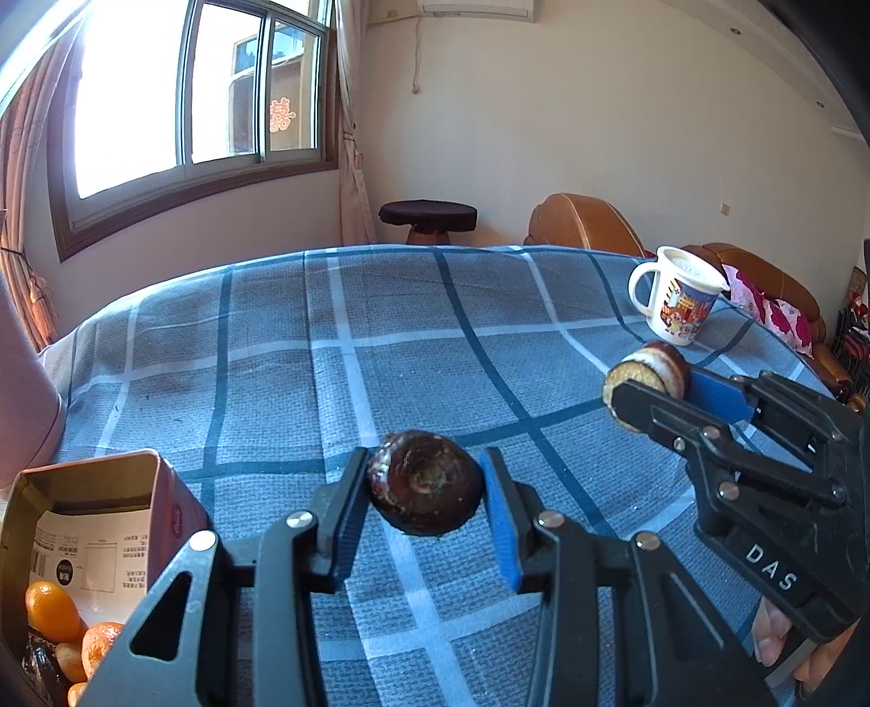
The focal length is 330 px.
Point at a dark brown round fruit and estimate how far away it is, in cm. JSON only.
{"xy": [430, 484], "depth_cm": 9.9}
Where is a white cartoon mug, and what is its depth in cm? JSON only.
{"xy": [680, 305], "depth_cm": 28.9}
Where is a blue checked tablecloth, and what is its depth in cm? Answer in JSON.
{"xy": [381, 338], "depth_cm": 26.2}
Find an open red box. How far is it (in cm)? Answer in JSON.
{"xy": [163, 490], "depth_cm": 10.4}
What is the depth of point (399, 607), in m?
0.116
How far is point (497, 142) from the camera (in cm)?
182.9
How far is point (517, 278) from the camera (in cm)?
32.6
